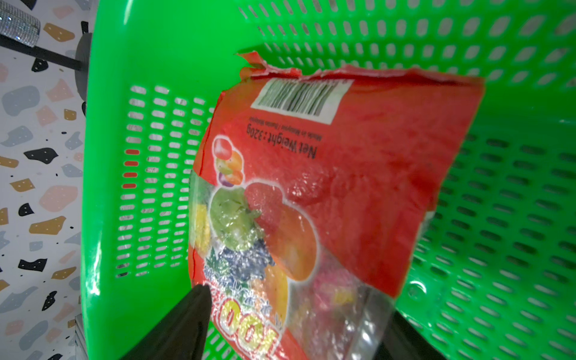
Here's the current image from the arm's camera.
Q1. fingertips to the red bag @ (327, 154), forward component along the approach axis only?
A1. Around 1.2 centimetres

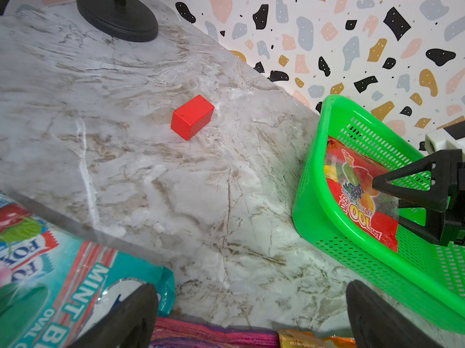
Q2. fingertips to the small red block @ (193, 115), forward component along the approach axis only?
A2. Around 19.9 centimetres

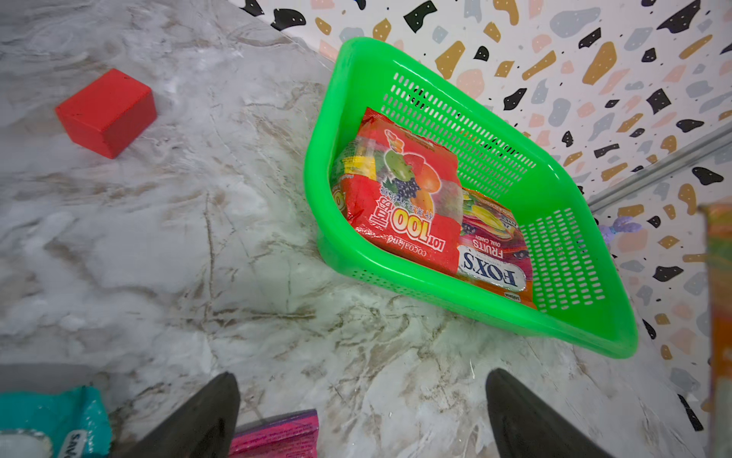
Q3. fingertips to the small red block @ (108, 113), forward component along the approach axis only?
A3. Around 14.2 centimetres

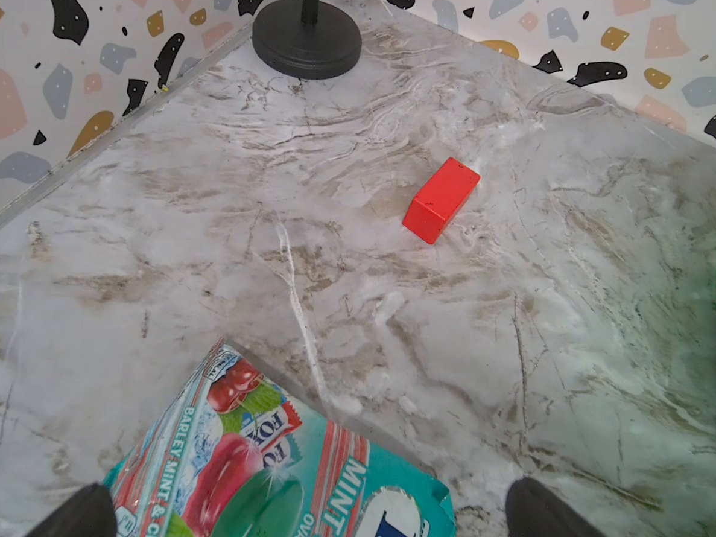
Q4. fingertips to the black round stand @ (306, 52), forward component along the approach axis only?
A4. Around 36.5 centimetres

